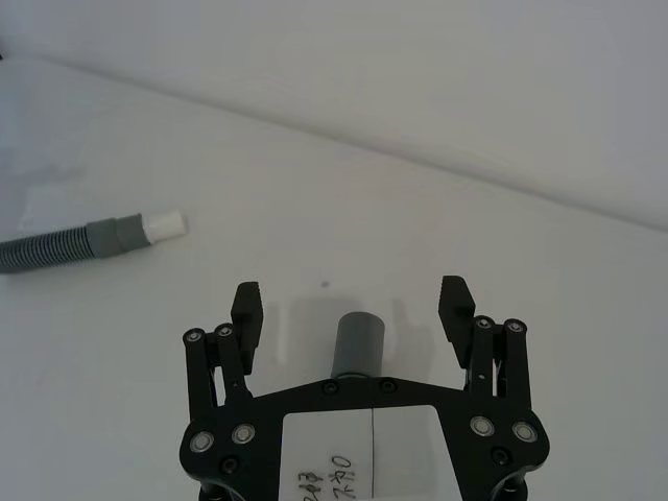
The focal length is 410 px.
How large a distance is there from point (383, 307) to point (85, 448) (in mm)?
190

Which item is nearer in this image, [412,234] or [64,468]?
[64,468]

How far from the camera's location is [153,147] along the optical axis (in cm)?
40.7

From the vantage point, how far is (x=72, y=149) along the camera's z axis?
0.403 metres

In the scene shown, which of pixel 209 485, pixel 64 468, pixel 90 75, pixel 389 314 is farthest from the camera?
pixel 90 75

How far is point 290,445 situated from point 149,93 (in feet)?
1.544

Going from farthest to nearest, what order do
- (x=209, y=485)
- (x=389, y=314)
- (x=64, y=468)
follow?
(x=389, y=314)
(x=64, y=468)
(x=209, y=485)

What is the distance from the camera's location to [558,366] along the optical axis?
250 millimetres

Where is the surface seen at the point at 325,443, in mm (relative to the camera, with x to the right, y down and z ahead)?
(-3, 48, 103)

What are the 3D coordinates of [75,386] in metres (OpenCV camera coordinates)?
(-0.154, 0.081, 0.240)

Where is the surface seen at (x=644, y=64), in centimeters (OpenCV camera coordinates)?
(19.7, -11.9, 25.9)

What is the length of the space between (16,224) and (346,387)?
344 millimetres

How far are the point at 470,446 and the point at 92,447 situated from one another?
0.684ft

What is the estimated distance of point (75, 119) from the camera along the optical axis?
0.442 m

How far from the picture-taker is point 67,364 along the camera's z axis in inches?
9.81

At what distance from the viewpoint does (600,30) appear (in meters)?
0.257

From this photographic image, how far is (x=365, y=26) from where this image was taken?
315 millimetres

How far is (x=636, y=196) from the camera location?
1.045 feet

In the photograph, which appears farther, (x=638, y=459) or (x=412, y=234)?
(x=412, y=234)

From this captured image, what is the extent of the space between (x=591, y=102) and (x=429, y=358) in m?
0.212

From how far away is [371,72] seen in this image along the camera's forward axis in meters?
0.339

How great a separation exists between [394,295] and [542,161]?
16.9cm

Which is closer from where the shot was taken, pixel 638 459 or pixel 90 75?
pixel 638 459
